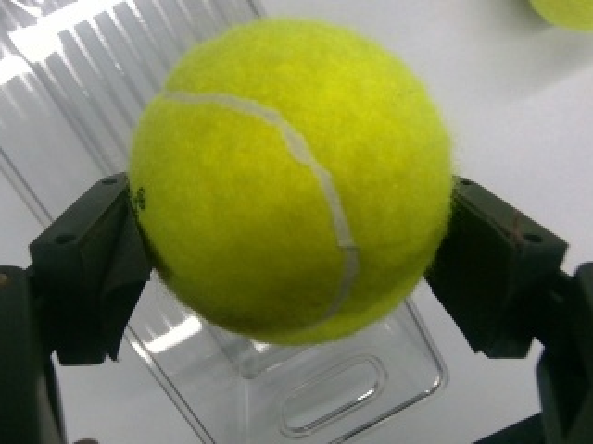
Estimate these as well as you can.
What is the depth value of the spot at pixel (143,47) (millimetres)?
=> 187
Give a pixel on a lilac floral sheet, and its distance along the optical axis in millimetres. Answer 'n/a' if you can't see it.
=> n/a
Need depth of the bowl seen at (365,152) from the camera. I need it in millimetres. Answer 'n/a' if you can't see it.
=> n/a
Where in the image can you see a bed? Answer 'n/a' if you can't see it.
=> n/a
Locate a tennis ball with one point. Answer 'n/a' if you can't see it.
=> (291,182)
